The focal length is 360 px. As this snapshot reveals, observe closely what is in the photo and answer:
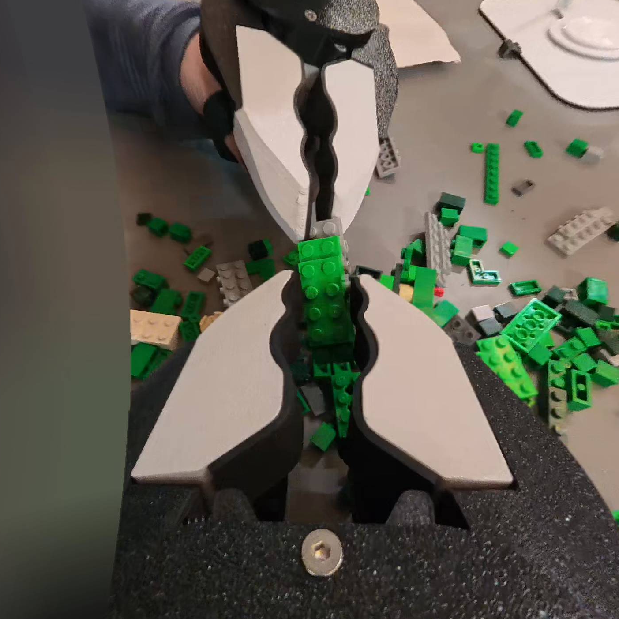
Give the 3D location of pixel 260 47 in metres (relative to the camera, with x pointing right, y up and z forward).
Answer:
(-0.020, 0.108, 0.147)

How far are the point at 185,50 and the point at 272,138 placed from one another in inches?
4.28

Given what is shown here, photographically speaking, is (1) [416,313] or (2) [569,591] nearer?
(2) [569,591]

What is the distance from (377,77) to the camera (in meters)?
0.166

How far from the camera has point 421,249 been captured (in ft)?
0.674

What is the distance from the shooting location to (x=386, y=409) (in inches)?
2.94

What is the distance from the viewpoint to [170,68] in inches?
8.58

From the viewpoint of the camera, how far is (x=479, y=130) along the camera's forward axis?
0.279m

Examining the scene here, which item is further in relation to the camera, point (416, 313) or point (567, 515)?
point (416, 313)

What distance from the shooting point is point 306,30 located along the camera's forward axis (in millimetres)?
158

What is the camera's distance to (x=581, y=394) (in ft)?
0.521

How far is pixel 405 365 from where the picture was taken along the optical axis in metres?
0.086

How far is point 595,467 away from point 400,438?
143 millimetres

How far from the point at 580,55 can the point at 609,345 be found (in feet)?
1.091

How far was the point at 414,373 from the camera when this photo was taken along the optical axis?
0.083m

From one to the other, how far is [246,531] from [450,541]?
29 millimetres

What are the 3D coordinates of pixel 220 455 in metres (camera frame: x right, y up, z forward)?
(-0.016, -0.027, 0.067)

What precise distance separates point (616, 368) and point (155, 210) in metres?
0.275

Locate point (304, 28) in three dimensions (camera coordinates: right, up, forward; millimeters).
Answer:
(-2, 125, 158)

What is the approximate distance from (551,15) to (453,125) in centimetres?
25.0
